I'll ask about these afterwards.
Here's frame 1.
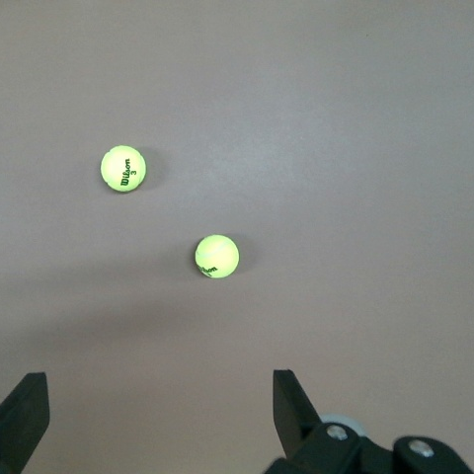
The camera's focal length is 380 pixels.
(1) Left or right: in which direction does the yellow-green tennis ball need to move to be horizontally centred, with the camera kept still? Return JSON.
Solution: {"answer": "right"}
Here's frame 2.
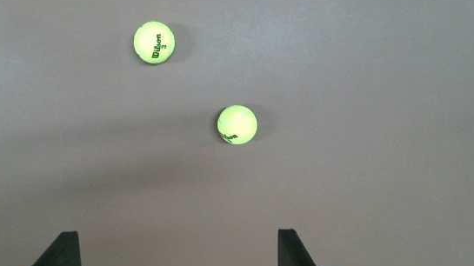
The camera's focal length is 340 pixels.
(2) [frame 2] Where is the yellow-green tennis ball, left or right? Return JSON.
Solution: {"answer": "left"}
